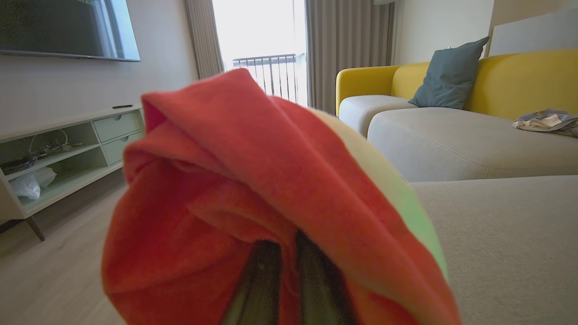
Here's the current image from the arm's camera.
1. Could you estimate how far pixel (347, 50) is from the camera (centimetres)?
Roughly 305.3 centimetres from the viewpoint.
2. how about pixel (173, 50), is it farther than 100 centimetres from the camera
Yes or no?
yes
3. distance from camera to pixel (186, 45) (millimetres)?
2876 millimetres.
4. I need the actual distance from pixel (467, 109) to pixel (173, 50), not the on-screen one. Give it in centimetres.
Approximately 291.3 centimetres.
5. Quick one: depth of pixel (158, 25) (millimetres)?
Its depth is about 2322 millimetres.
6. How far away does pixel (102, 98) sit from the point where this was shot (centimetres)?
Somewhere near 165.3 centimetres.
